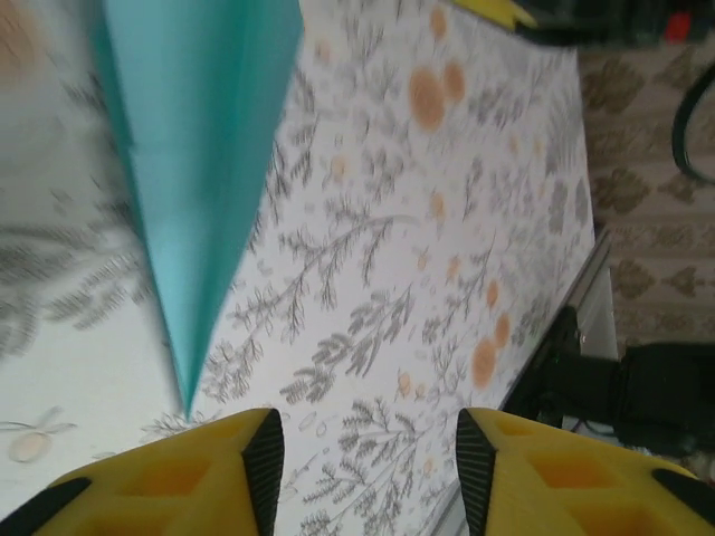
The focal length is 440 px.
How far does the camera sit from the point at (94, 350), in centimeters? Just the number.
13.7

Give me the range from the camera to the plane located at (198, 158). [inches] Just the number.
6.2

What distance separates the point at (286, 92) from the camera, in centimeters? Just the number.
18.9

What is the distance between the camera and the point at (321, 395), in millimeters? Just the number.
213

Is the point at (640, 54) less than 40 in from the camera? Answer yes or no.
Yes.

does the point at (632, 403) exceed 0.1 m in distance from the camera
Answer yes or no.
Yes.

